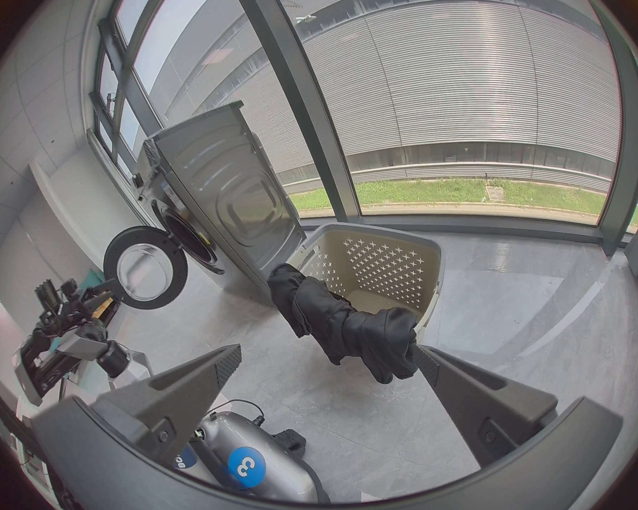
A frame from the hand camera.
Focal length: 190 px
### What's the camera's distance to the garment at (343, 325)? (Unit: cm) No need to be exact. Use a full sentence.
Measured from the camera, the garment at (343, 325) is 34 centimeters away.

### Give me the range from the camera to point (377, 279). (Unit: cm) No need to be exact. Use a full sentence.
Point (377, 279) has a depth from the camera of 62 centimeters.

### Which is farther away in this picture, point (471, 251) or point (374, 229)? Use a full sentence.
Of the pair point (471, 251) and point (374, 229), the one farther out is point (471, 251).

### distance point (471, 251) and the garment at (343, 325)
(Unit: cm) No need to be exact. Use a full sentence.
The distance from point (471, 251) to the garment at (343, 325) is 71 centimeters.

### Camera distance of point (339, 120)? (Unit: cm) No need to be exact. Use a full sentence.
Along the camera's viewing axis, point (339, 120) is 70 centimeters out.

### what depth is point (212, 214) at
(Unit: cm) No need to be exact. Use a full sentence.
The estimated depth of point (212, 214) from the camera is 54 centimeters.

